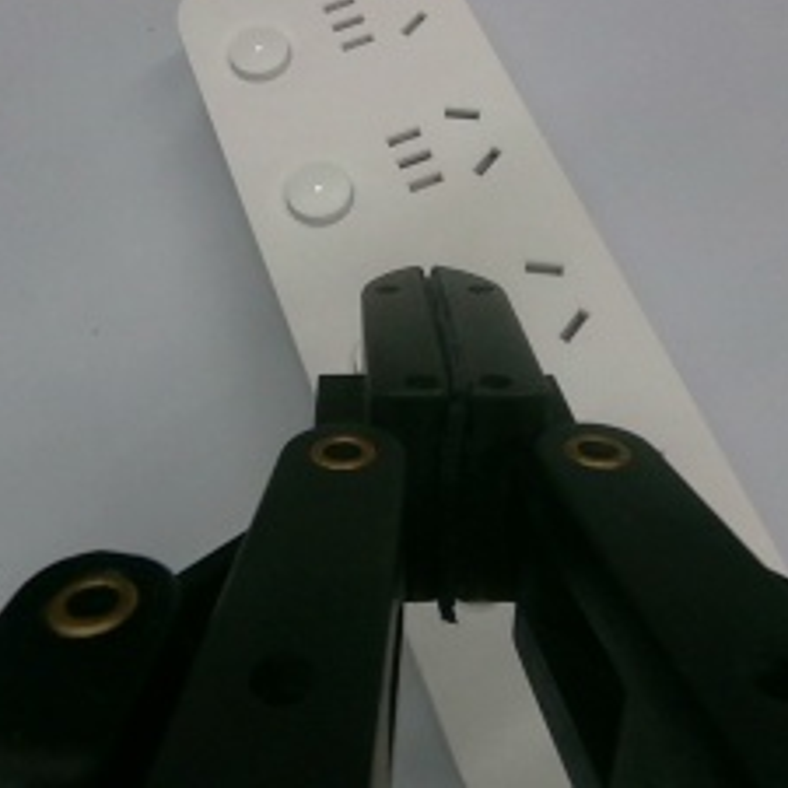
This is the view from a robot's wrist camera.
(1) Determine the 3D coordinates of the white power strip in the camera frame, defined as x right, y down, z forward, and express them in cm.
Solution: (0.5, -4.4, 17.0)
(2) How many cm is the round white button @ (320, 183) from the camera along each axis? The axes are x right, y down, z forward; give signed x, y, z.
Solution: (-1.2, -4.1, 16.8)
